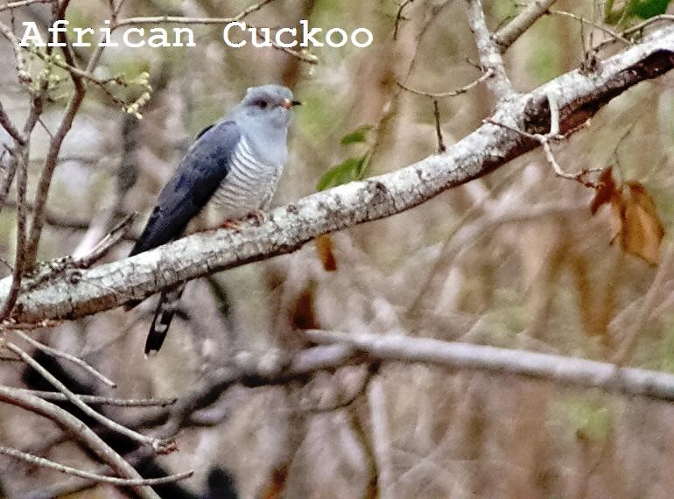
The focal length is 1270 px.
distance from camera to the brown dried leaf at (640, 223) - 120 cm.
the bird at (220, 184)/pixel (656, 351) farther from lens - Pixel (656, 351).
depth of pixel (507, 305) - 151 cm.
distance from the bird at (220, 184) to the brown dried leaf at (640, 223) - 40 cm.
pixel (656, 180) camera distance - 149 cm.
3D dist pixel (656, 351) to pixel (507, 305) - 18 cm.
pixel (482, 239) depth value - 152 cm.
